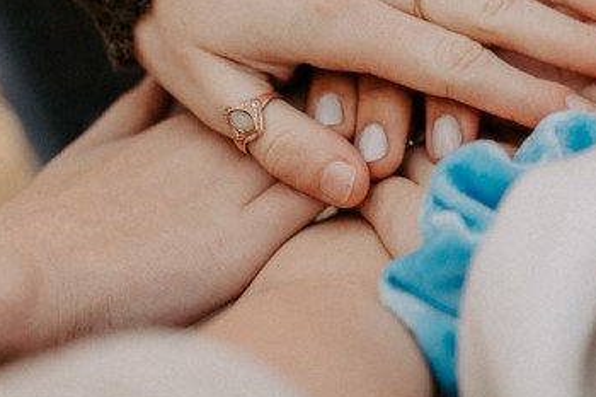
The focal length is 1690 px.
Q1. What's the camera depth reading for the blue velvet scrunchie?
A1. Measured from the camera, the blue velvet scrunchie is 20.1 inches away.

